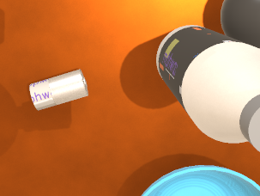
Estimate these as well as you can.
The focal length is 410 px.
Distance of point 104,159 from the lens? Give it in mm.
420
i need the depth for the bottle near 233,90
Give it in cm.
23.5
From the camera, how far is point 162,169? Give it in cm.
42.8
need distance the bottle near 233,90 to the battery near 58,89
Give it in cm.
18.3
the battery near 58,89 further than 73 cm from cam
nope
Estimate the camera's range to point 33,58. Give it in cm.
38.7
